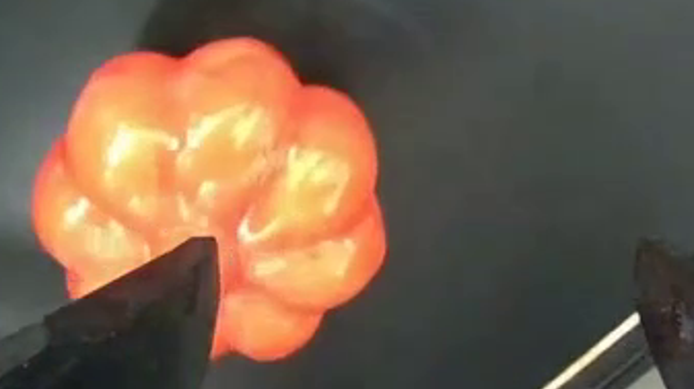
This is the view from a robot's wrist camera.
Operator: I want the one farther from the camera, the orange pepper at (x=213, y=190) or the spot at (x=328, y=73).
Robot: The spot at (x=328, y=73).
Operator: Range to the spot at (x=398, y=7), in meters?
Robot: Roughly 0.178 m.
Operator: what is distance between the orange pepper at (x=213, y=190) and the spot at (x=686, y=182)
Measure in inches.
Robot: Roughly 6.0 in.
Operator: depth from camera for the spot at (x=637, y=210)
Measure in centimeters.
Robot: Roughly 21.0 cm.
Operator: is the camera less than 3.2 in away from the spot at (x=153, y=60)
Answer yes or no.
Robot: No.
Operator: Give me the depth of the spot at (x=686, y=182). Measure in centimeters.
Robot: Roughly 20.7 cm.
